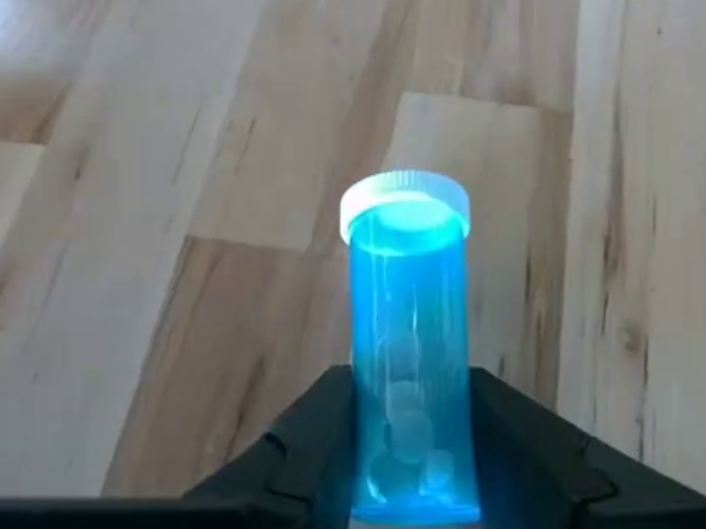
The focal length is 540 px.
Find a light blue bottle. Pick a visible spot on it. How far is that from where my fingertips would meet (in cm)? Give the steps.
Where the fingertips would meet: at (418, 395), depth: about 11.0 cm
Light blue bottle: at (404, 207), depth: about 10.1 cm
Ahead = object depth - fingertip depth = 10.1 - 11.0 = -0.9 cm
Right of the fingertips: about -0.3 cm
Down from the fingertips: about -3.7 cm
Distance = sqrt(ahead^2 + right^2 + down^2) = sqrt((-0.9)^2 + (-0.3)^2 + (-3.7)^2) = 3.8 cm
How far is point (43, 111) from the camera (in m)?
0.136
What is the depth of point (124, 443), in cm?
10.7
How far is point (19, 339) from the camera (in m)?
0.116
